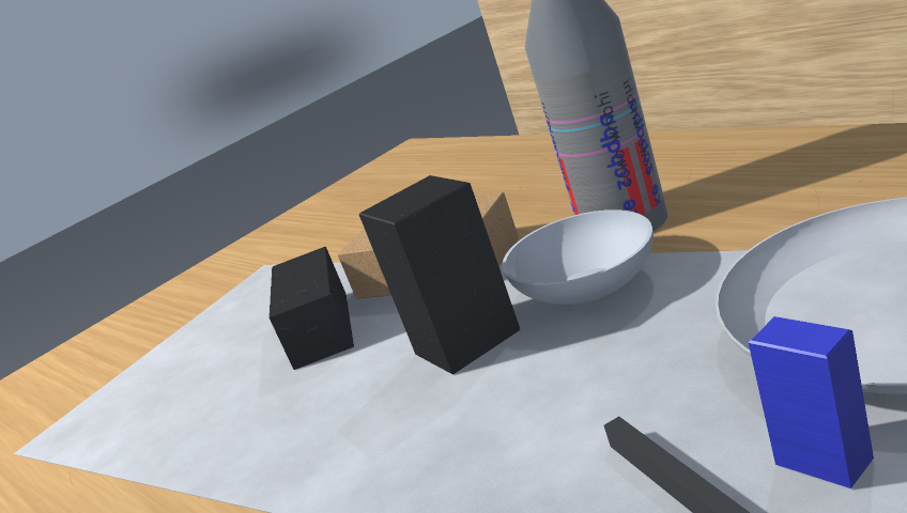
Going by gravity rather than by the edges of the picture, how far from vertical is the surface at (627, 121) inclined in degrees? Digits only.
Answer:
0
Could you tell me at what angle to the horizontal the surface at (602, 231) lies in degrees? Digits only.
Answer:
56
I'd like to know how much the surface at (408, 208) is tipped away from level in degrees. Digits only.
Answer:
1
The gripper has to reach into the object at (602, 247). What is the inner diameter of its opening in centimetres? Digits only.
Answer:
9
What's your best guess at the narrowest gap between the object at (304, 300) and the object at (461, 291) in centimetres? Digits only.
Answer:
6
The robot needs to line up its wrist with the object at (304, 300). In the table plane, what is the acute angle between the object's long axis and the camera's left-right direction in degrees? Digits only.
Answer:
79
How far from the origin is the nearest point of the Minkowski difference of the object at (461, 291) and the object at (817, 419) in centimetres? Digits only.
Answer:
19
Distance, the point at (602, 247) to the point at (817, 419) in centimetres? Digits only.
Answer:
25
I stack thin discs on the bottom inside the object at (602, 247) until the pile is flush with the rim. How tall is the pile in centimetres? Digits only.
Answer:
3
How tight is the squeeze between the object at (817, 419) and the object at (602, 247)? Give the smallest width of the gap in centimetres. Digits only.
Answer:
15
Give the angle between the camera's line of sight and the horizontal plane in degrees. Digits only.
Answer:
22
